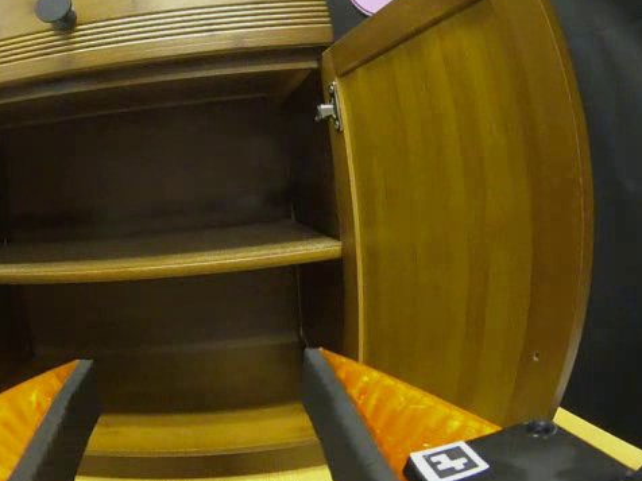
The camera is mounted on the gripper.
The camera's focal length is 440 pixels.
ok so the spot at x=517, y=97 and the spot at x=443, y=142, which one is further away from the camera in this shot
spot at x=443, y=142
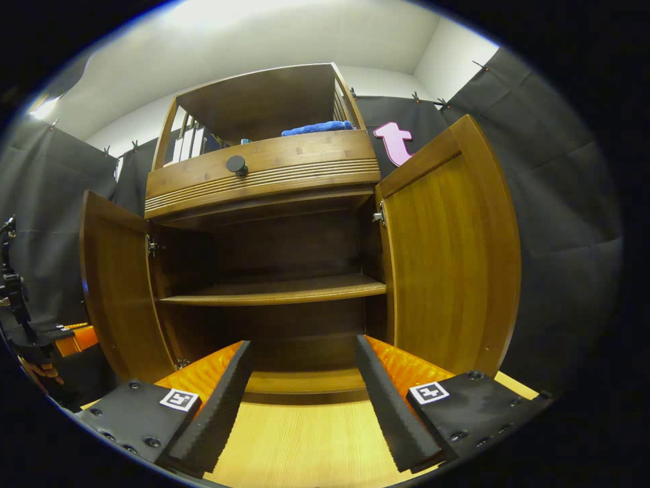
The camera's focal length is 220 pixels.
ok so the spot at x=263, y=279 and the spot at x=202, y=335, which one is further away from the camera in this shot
spot at x=263, y=279
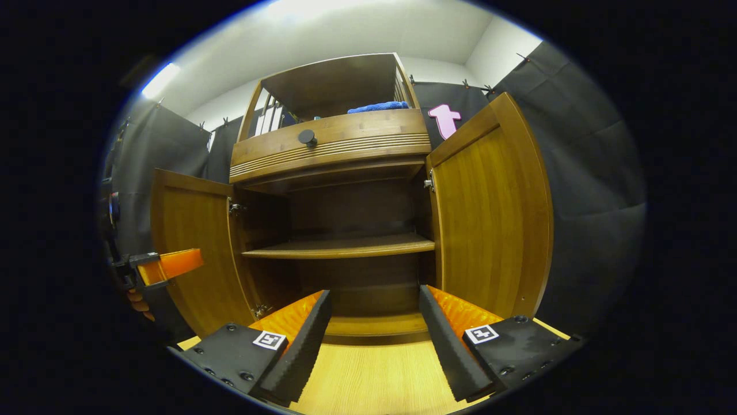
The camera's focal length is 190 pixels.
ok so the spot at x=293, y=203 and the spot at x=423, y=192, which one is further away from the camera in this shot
spot at x=293, y=203
